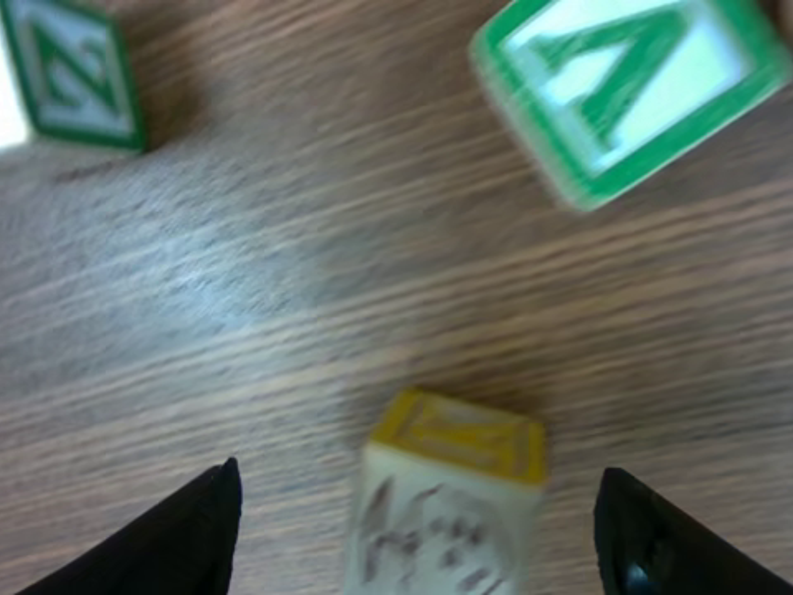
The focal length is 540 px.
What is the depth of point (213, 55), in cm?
11.6
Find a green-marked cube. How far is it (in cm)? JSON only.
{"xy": [618, 76], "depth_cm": 7.4}
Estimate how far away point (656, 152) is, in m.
0.074
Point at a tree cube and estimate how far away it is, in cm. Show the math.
Location: (446, 506)
Endpoints: (359, 488), (533, 519)
Span in pixels = √((533 - 359)² + (519 - 488)²) = 177 px
Real span ≈ 2.9 cm
Distance = focal length · real span / span in pixels = 540 · 2.9 / 177 = 8.8 cm
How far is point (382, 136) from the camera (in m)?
0.111
